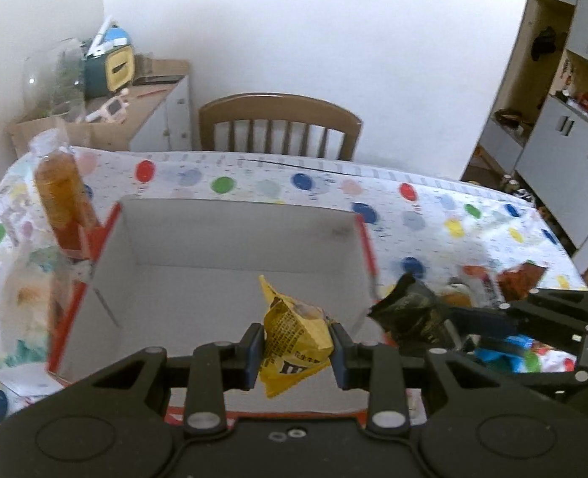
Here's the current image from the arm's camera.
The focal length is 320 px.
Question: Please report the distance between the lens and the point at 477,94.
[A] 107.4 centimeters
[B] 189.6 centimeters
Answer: [A]

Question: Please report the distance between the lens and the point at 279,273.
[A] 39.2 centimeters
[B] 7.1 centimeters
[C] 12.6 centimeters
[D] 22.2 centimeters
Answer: [A]

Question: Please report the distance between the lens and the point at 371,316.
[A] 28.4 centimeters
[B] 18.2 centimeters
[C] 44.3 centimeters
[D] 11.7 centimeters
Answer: [B]

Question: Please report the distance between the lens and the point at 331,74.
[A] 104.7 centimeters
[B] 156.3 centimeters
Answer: [A]

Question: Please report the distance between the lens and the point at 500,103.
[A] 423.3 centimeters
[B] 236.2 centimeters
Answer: [B]

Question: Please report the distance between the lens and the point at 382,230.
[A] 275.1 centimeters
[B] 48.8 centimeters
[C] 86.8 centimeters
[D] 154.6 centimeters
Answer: [B]

